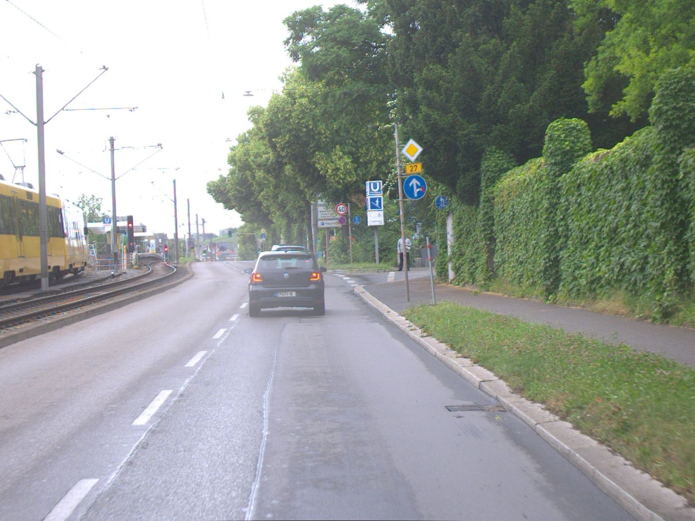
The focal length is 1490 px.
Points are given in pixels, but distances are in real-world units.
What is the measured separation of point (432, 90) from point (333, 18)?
13.3 meters

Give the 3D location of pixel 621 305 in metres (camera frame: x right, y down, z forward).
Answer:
(4.56, 0.74, 24.83)

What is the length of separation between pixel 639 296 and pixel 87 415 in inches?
494

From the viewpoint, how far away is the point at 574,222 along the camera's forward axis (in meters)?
29.2

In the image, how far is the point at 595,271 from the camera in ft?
89.2

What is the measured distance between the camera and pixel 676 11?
3106 centimetres

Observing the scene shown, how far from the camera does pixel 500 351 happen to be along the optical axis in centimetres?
1710

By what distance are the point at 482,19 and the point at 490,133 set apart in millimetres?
3627

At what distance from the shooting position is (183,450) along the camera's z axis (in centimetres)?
1125

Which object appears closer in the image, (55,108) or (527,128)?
(527,128)

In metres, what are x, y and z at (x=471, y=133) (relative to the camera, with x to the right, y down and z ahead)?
(3.17, -3.23, 38.23)

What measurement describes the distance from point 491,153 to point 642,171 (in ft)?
46.9

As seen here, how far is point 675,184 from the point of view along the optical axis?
21443mm

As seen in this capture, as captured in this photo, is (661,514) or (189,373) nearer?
(661,514)

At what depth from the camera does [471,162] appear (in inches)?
1508

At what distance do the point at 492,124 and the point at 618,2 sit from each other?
4482 millimetres

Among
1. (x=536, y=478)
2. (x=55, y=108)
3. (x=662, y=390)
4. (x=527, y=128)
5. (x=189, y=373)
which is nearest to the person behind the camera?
(x=536, y=478)

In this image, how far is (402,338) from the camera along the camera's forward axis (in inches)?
981

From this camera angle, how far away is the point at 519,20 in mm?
40422

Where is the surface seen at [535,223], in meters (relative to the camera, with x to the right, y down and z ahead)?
(4.22, -0.82, 33.42)

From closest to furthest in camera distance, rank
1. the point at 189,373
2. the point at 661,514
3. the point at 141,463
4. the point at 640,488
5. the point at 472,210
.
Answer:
the point at 661,514
the point at 640,488
the point at 141,463
the point at 189,373
the point at 472,210

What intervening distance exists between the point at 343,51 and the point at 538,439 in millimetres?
39535

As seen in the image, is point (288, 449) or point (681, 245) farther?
point (681, 245)
